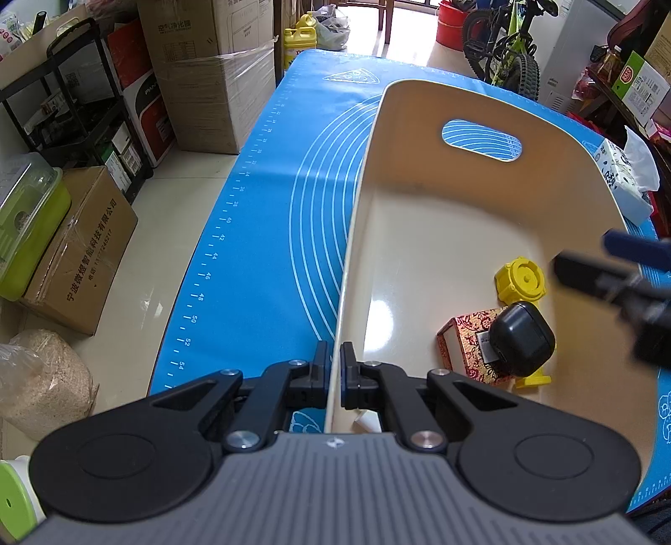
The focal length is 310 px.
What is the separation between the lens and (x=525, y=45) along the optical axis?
0.66 m

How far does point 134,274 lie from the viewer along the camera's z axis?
73.3 cm

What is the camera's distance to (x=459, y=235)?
0.28 metres

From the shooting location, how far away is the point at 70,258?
0.53 m

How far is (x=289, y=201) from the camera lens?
0.29 m

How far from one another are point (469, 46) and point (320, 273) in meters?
1.75

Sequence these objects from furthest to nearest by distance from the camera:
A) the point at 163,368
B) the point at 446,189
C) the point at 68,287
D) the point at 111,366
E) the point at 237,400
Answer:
the point at 111,366 → the point at 68,287 → the point at 446,189 → the point at 163,368 → the point at 237,400

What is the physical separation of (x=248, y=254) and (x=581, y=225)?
297 millimetres

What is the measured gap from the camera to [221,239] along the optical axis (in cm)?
27.0

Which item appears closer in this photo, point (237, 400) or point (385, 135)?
point (237, 400)

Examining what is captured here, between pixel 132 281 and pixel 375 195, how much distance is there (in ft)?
2.43

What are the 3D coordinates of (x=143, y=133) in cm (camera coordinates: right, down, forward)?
(-61.7, -44.6, 78.6)

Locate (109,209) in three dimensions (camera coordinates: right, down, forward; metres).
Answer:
(-0.605, -0.169, 0.662)

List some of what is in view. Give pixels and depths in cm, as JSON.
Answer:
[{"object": "glossy cream plastic bin", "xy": [379, 310], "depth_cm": 24.4}]

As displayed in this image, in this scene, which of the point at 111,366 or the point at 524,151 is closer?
the point at 524,151

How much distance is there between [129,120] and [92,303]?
54.5cm

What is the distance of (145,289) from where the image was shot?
71.5 centimetres

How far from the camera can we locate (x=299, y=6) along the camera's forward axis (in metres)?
1.16
